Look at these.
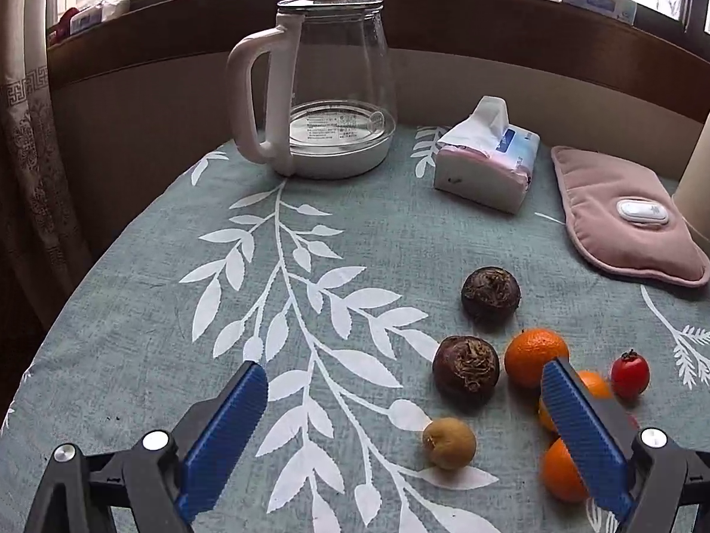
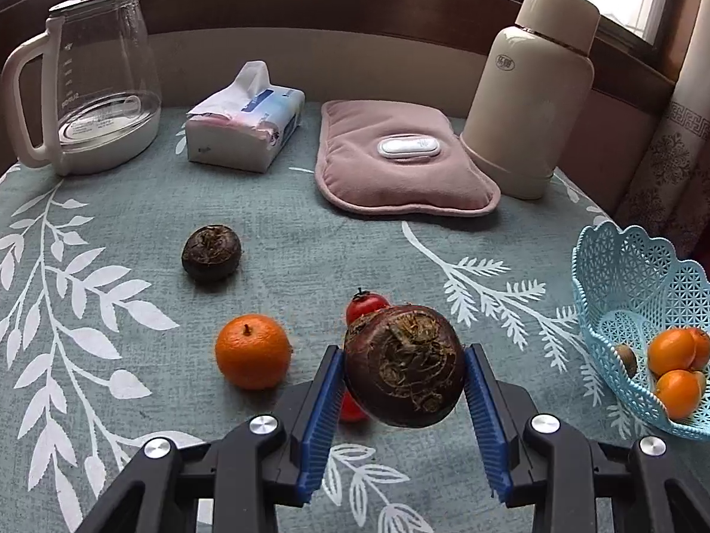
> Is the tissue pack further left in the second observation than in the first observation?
yes
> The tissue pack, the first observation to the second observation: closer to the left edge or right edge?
left edge
